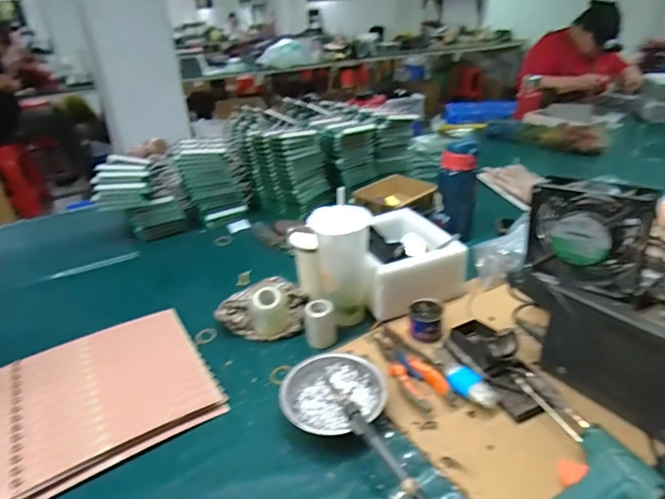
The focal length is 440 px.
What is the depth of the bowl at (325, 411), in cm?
55.6
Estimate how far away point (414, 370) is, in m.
0.590
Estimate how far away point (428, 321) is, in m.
0.643
